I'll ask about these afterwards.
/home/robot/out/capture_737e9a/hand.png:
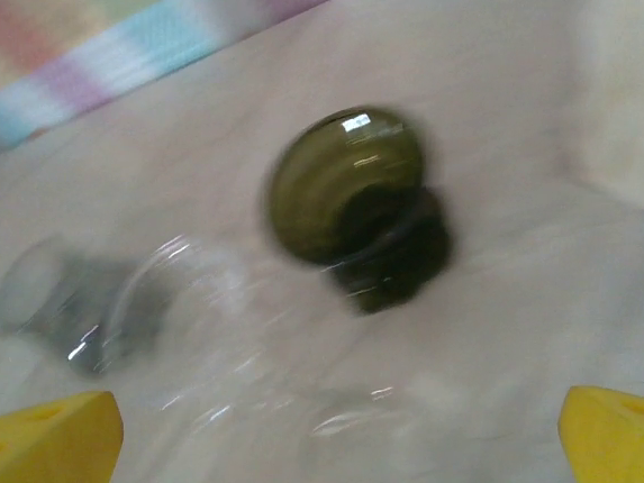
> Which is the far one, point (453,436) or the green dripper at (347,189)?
The green dripper at (347,189)
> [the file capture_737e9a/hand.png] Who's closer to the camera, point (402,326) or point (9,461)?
Point (9,461)
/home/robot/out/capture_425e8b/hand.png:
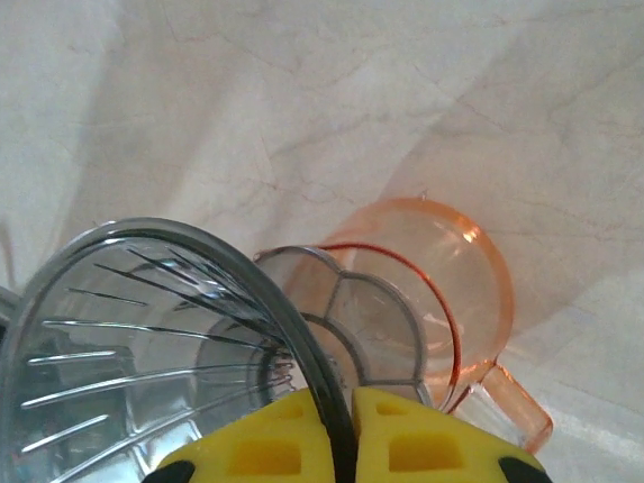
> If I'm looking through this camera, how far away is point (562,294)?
20.7 cm
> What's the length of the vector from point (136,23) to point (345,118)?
17.1 cm
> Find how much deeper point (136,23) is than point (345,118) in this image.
5.8 cm
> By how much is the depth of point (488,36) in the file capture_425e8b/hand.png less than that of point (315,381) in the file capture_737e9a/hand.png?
8.4 cm
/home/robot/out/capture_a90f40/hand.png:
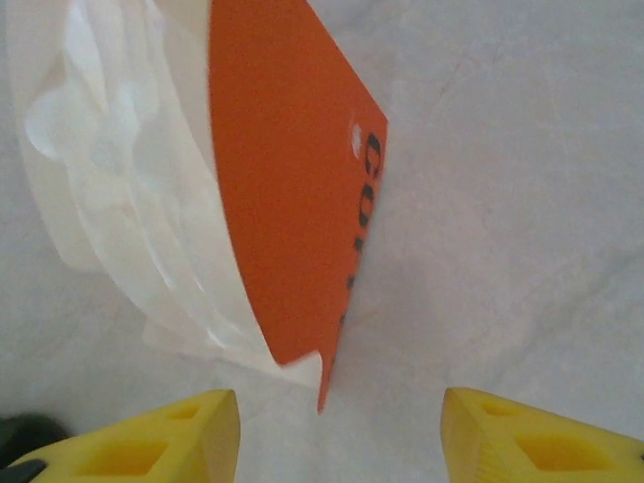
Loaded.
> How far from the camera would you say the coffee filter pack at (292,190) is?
10.8 cm
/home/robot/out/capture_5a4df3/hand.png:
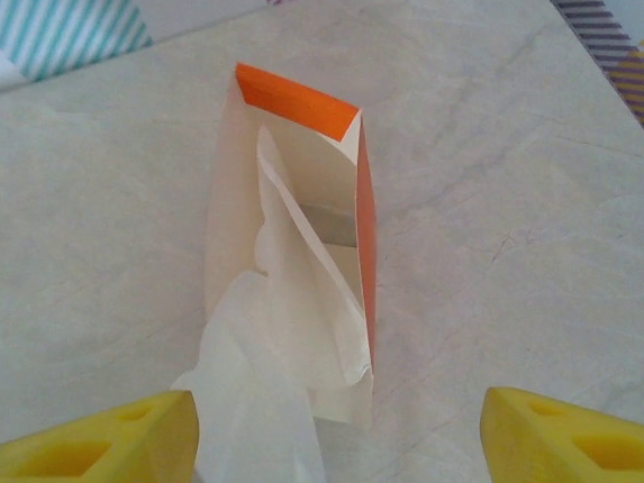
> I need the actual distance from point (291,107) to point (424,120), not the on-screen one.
17.3 cm
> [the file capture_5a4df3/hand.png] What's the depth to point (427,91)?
31.7 cm
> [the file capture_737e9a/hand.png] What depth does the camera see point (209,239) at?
40.4 cm
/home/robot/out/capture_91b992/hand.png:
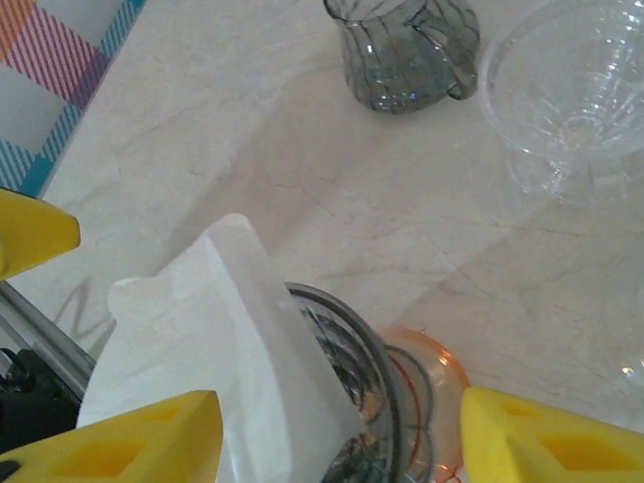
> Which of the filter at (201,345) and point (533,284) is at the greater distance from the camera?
Point (533,284)
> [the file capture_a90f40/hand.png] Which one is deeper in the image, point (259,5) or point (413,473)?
Point (413,473)
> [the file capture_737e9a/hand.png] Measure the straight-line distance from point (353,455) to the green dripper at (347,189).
16.5 cm
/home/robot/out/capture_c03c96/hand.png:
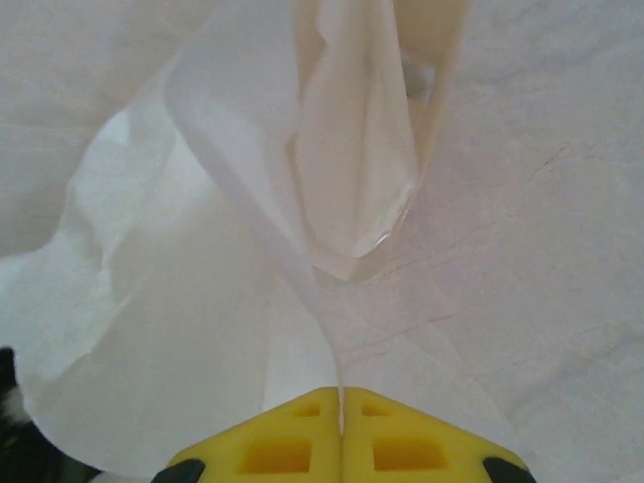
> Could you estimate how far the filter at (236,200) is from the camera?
21.6 cm
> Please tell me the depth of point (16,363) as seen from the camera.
19.0 cm
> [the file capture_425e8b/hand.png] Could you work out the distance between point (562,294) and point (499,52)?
12.0 cm
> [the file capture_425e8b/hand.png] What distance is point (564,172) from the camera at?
20.2 cm
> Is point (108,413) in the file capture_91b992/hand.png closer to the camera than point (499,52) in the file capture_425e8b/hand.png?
Yep
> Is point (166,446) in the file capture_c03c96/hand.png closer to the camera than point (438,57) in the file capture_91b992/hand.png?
Yep
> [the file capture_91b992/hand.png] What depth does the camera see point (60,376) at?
44.7 cm
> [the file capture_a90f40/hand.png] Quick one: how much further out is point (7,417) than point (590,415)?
3.5 cm
